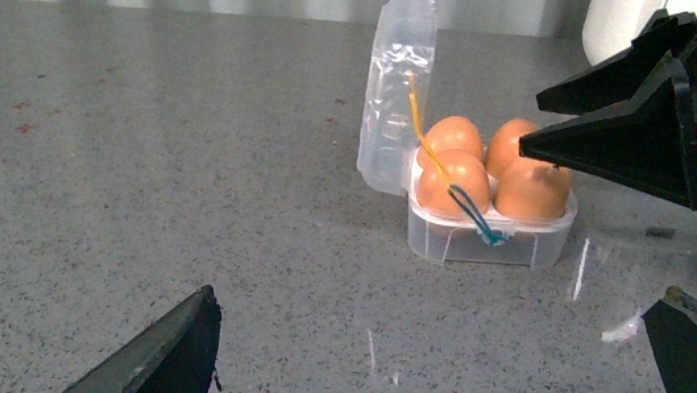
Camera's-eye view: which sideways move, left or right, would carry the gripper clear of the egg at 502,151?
left
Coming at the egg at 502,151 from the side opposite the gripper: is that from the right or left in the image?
right
